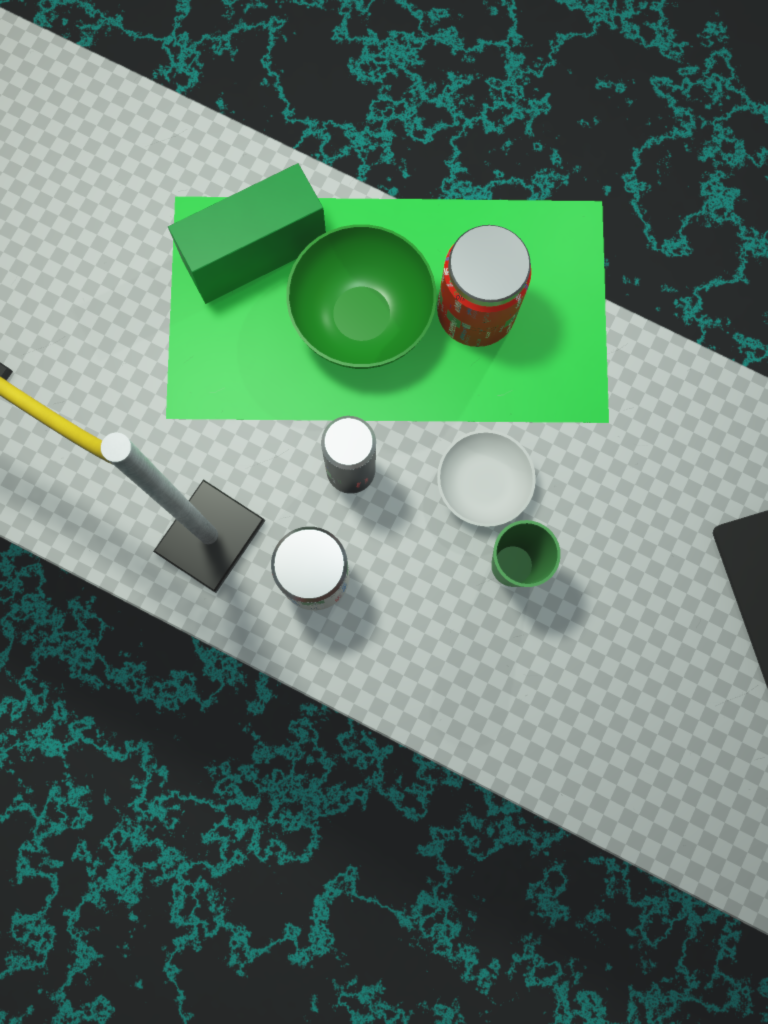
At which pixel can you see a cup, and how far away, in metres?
(525, 554), 1.104 metres

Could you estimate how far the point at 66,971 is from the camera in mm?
1727

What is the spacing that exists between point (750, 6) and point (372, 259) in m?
1.370

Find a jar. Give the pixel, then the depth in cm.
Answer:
[483, 285], 101.8 cm

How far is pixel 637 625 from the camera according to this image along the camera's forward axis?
3.601 ft

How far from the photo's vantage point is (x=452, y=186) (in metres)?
1.971

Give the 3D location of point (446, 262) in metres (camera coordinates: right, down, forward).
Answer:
(0.063, -0.251, 1.041)

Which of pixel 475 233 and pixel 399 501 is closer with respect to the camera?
pixel 475 233

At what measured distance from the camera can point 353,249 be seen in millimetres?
1133

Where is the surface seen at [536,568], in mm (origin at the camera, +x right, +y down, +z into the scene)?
(159, 59, 1080)

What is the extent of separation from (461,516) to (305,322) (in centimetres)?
27.0

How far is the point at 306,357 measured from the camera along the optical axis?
1.141 m

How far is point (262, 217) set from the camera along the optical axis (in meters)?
1.071

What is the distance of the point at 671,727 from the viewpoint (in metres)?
1.080

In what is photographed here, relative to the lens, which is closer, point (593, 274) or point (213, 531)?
point (213, 531)

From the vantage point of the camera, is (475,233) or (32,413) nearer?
(32,413)

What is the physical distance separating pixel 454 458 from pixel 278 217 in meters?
0.312

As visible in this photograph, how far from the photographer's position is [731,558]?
1.099 m

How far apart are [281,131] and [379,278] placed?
97.7cm
